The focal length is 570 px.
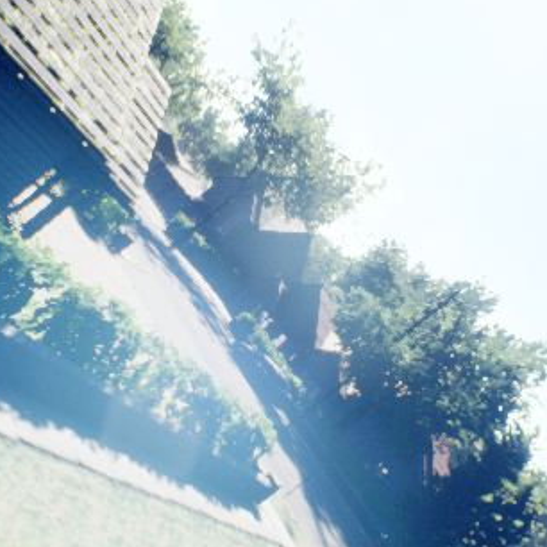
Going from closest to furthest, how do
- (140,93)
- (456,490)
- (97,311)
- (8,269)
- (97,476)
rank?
1. (8,269)
2. (97,476)
3. (97,311)
4. (140,93)
5. (456,490)

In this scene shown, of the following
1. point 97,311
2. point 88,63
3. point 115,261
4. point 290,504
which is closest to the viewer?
point 97,311

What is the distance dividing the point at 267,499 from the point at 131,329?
9054 mm

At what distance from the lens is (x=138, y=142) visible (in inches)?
486

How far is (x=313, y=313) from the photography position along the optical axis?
166 feet

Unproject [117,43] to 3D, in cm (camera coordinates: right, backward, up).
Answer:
(-311, -1156, 451)

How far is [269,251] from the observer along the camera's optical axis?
61313mm

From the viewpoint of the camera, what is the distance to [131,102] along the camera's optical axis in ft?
38.5

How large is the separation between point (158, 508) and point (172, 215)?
57148mm

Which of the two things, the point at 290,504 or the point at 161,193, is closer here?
the point at 290,504

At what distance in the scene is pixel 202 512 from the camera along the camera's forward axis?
1218 centimetres

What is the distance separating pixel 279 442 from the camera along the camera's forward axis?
87.3 feet

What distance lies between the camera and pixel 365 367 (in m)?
31.3

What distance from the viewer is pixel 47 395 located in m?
9.74

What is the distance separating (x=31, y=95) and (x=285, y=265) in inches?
2157

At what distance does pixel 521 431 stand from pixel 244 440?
74.0 ft

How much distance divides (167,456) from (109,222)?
45.0 ft

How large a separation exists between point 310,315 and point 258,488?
115ft

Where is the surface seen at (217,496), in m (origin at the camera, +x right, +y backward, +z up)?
(-1.38, -13.69, -5.48)

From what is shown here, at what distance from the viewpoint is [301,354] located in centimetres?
4872

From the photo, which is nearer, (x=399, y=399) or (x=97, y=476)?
(x=97, y=476)

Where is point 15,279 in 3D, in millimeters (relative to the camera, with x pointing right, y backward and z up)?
(-4003, -8804, -121)

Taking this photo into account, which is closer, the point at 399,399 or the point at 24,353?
the point at 24,353
